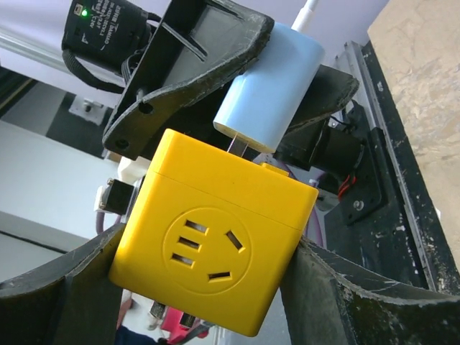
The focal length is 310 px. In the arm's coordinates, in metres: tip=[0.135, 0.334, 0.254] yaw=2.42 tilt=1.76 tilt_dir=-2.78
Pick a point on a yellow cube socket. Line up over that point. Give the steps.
Yellow cube socket: pixel (221, 212)
Spot straight below the gripper: right of the image
Error right in the image ≈ 0.026 m (as if seen from straight overhead; perspective puts the point's pixel left of the landing spot)
Error up in the image ≈ -0.037 m
Image right, in the arm's axes = (cos(yaw), sin(yaw)) = (cos(2.42), sin(2.42)) = (-0.751, 0.661)
Image up, in the arm's axes = (-sin(yaw), cos(yaw)) = (-0.661, -0.751)
Move = error right * image right + error up * image up = 0.026 * (-0.751, 0.661) + (-0.037) * (-0.661, -0.751) = (0.005, 0.045) m
Target = tip + move = (0.135, 0.334) + (0.005, 0.045) = (0.140, 0.379) m
Length of the move = sqrt(0.005^2 + 0.045^2) = 0.045 m
Already lined up (within 0.02 m)? 0.045 >= 0.02, so no
